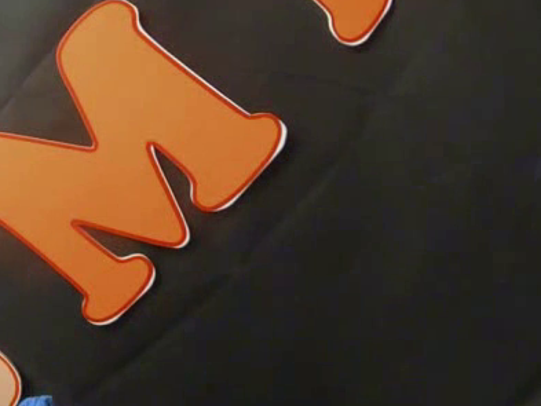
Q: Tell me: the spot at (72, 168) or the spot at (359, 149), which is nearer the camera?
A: The spot at (72, 168) is closer to the camera.
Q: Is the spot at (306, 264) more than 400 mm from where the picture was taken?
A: yes
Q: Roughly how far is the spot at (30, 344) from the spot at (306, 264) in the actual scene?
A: Approximately 399 mm.
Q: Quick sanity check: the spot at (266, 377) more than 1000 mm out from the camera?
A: no
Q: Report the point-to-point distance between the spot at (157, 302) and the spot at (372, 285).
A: 314 mm or so.
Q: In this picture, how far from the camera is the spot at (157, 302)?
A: It's 548 mm away.
